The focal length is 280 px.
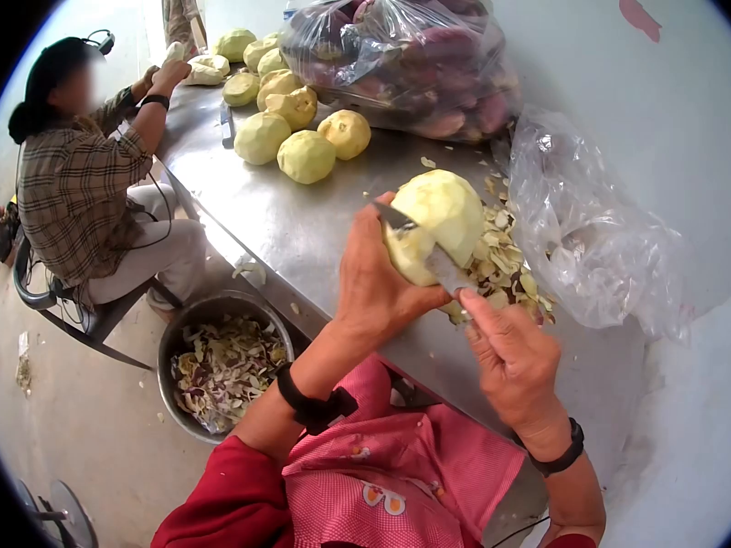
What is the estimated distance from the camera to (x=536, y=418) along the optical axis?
18.0 cm

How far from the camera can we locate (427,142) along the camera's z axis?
545 mm

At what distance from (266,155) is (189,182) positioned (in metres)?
0.160

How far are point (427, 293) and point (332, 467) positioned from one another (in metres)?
0.304

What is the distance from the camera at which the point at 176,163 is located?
0.429m

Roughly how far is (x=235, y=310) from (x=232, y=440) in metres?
0.983

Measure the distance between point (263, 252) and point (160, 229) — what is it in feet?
1.698

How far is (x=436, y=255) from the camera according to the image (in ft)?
0.706

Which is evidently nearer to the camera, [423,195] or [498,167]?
[423,195]

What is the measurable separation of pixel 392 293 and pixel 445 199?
0.092m

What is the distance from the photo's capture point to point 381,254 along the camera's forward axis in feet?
0.779

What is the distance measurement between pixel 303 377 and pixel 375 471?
236 mm

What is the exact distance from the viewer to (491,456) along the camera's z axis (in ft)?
1.266

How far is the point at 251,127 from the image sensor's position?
0.370 metres

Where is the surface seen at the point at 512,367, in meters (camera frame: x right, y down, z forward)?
(0.108, 0.070, 0.179)

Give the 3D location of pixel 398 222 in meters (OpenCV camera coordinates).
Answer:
(0.025, -0.040, 0.213)

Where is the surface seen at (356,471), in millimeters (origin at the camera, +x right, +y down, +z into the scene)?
(-19, 289, 340)

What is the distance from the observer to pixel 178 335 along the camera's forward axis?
94.6 centimetres

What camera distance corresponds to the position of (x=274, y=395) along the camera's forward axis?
0.864 feet
